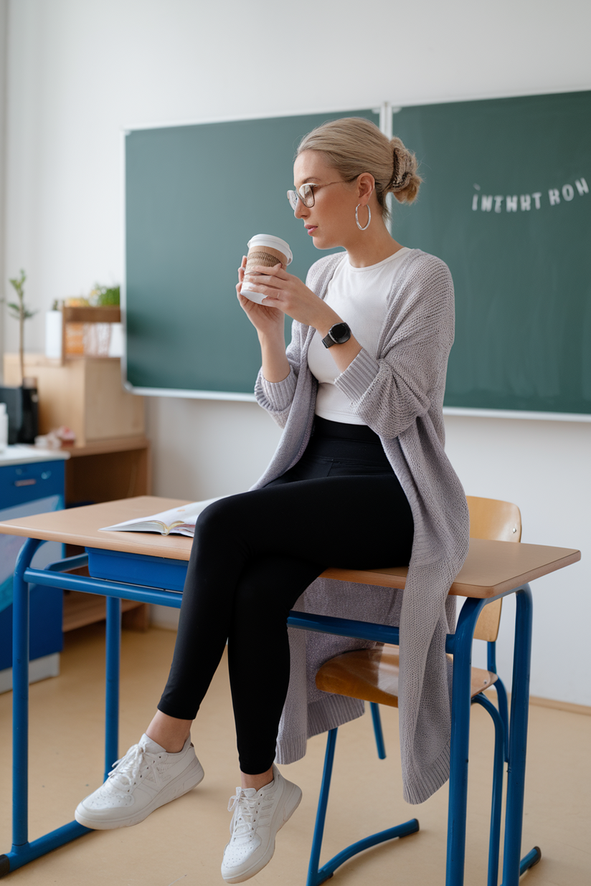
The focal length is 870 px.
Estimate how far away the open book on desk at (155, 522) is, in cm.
171.3
